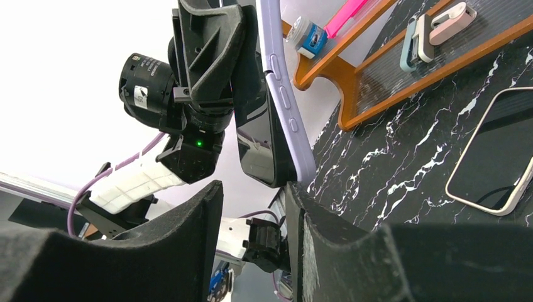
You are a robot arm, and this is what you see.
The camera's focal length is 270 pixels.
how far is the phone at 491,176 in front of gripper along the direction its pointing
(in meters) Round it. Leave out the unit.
0.10
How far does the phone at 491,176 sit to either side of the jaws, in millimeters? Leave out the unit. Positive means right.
270
